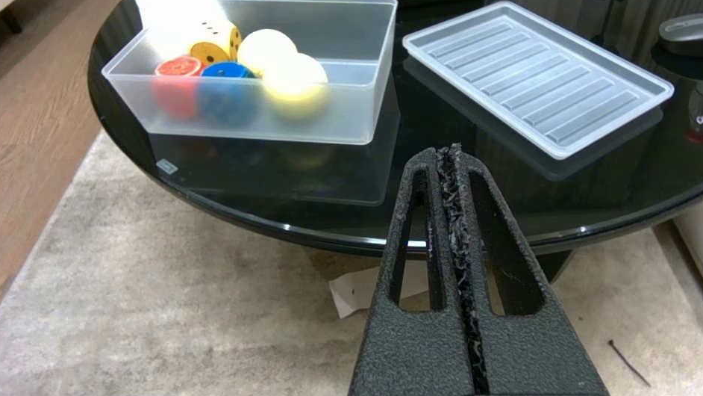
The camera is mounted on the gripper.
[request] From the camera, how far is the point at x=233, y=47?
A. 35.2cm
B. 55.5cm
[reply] B. 55.5cm
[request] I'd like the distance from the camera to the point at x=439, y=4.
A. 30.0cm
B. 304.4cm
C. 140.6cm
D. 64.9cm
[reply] D. 64.9cm
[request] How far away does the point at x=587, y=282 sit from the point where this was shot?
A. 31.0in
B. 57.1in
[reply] A. 31.0in
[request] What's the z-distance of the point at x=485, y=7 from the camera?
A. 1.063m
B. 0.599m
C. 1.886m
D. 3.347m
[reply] B. 0.599m
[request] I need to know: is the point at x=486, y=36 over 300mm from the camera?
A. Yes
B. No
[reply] A. Yes
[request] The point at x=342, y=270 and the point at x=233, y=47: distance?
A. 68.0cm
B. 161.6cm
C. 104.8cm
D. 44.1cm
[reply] D. 44.1cm
